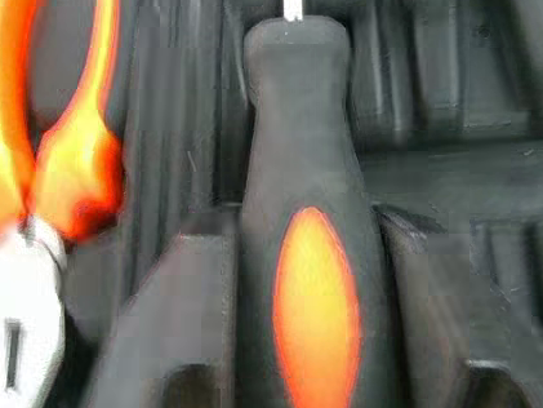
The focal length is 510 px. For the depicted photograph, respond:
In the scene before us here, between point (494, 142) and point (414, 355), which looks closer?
point (414, 355)

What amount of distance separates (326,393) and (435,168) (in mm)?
64

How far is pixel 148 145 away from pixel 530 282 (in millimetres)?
81

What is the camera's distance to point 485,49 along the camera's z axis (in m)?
0.112

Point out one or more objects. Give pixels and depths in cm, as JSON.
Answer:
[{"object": "black-and-orange screwdriver", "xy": [312, 307], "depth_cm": 7.0}]

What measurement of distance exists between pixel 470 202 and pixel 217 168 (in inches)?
2.15

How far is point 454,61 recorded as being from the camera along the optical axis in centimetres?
11.0

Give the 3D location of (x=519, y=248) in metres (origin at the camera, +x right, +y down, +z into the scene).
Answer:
(0.048, 0.009, 0.100)

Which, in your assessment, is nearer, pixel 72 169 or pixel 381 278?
pixel 381 278

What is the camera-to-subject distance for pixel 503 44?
111 mm

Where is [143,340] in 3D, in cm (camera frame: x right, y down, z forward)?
(-1.5, 1.6, 6.1)

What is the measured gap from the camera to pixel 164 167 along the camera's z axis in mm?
106

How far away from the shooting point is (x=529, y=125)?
0.109 metres

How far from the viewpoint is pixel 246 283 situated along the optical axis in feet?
0.248

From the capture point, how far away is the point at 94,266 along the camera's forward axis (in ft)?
0.344

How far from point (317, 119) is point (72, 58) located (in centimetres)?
7.8

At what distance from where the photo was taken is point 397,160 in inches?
4.49
